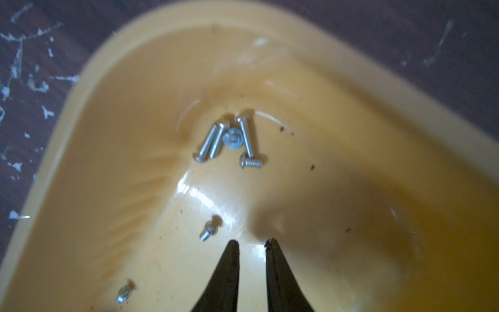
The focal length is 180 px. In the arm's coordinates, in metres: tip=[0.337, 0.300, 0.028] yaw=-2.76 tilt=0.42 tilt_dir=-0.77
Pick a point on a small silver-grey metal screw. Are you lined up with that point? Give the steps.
Small silver-grey metal screw: at (200, 156)
Going straight down, the gripper lands at: (254, 236)
Offset right in the image ≈ -0.035 m
Offset up in the image ≈ 0.047 m
Image right, in the arm's axes = (cos(yaw), sin(yaw)) = (cos(-2.76), sin(-2.76)) = (-0.928, -0.372)
Image up, in the arm's axes = (-sin(yaw), cos(yaw)) = (0.372, -0.928)
Move = offset right × image right + offset up × image up = -0.035 × (-0.928, -0.372) + 0.047 × (0.372, -0.928) = (0.050, -0.031) m
Target = tip + move = (0.337, 0.300) + (0.050, -0.031) = (0.387, 0.269) m
Distance to move = √(0.050² + (-0.031)²) = 0.059 m
Lined up (within 0.02 m)? 0.059 ≥ 0.02, so no
